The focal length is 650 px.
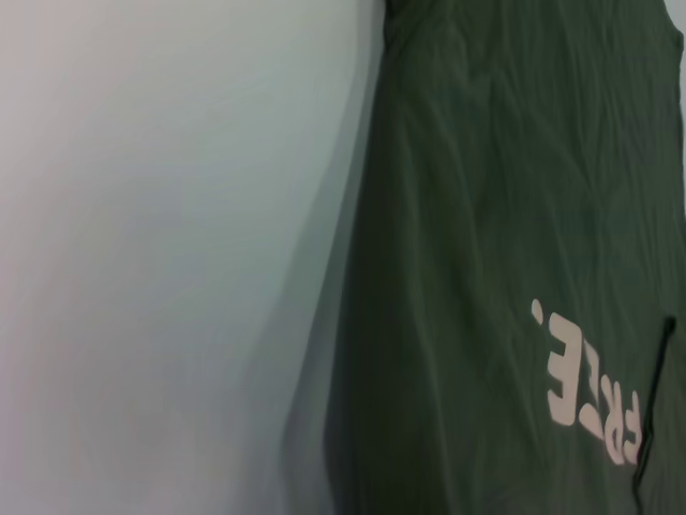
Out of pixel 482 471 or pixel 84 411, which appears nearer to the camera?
pixel 84 411

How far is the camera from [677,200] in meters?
0.62

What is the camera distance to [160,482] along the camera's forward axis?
0.14 m

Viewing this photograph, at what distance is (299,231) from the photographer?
19.2 centimetres

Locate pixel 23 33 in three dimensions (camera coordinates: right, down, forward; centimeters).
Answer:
(-6.4, -4.7, 13.5)

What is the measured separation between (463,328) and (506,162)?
100 mm

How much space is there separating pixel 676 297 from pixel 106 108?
1.714 feet

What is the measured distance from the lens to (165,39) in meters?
0.16

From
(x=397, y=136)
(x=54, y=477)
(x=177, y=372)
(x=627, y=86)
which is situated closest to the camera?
(x=54, y=477)

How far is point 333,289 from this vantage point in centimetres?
20.1

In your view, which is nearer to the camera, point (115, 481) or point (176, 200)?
point (115, 481)

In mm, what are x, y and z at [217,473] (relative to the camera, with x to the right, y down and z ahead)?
(-28, 50, 156)

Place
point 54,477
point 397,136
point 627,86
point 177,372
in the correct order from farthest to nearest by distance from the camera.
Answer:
1. point 627,86
2. point 397,136
3. point 177,372
4. point 54,477

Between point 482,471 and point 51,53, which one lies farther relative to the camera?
point 482,471

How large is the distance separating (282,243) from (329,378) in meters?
0.04

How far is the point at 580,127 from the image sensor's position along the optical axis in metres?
0.41

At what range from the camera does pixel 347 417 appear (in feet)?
0.64

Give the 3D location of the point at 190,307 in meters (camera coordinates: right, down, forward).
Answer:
(-0.035, 0.011, 0.157)

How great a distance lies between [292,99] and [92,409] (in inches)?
4.28

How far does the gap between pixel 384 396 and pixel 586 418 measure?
0.19 meters

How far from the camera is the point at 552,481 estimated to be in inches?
11.82

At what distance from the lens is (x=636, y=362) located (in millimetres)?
434

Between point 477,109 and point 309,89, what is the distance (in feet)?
0.34
